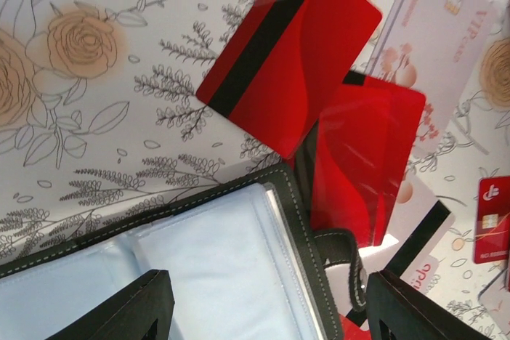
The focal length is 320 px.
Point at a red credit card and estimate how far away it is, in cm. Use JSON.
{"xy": [498, 188], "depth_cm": 18.8}
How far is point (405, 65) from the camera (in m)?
0.161
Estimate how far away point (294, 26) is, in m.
0.145
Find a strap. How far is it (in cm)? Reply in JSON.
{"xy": [335, 240], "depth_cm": 16.0}
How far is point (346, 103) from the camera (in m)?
0.155
